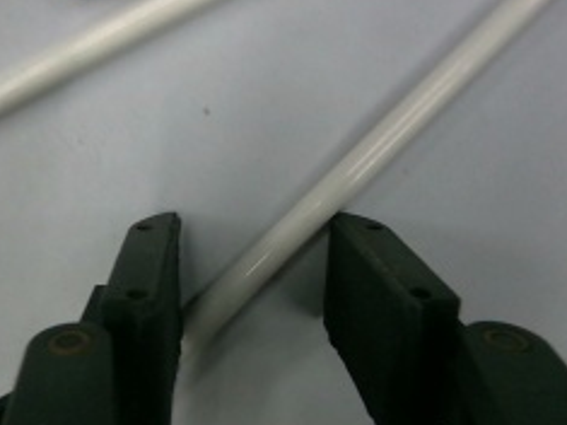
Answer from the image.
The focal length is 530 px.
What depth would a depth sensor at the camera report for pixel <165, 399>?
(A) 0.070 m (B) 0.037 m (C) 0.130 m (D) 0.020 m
(A) 0.070 m
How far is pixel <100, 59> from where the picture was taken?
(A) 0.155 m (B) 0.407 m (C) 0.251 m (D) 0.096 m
(D) 0.096 m
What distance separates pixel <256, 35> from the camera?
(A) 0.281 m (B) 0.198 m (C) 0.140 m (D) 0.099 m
(D) 0.099 m
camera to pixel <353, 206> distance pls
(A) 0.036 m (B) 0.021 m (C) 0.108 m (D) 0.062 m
(C) 0.108 m
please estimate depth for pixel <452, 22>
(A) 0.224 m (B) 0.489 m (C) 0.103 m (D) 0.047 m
(C) 0.103 m
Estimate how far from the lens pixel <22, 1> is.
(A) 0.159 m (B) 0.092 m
(B) 0.092 m
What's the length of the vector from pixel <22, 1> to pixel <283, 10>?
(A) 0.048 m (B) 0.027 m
(A) 0.048 m
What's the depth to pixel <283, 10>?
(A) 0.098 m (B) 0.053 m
(A) 0.098 m
